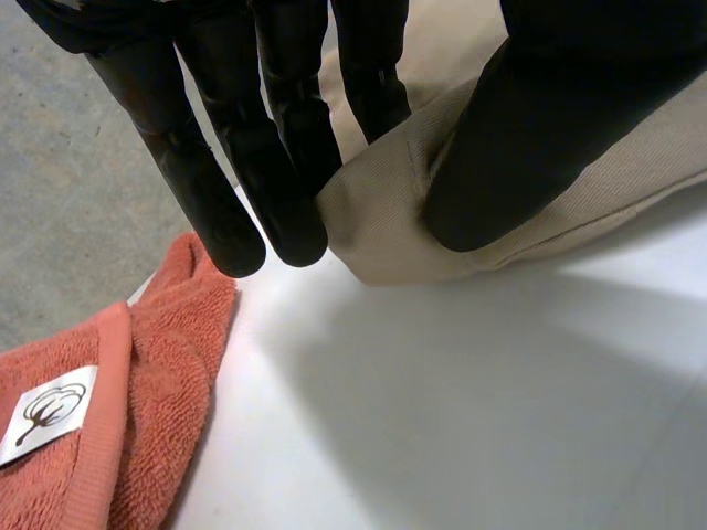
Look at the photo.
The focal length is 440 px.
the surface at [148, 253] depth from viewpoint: 533 millimetres.
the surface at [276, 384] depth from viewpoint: 174 millimetres.
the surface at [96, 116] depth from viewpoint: 483 millimetres.
